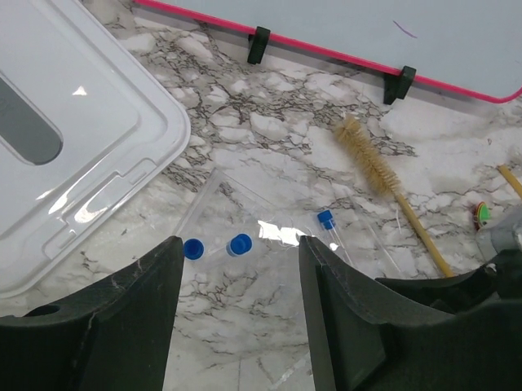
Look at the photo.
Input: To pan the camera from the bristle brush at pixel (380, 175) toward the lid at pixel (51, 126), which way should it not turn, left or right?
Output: Right.
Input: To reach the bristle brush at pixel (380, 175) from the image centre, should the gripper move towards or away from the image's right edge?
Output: Towards.
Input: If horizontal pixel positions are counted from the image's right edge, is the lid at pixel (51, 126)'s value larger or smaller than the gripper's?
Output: Larger.
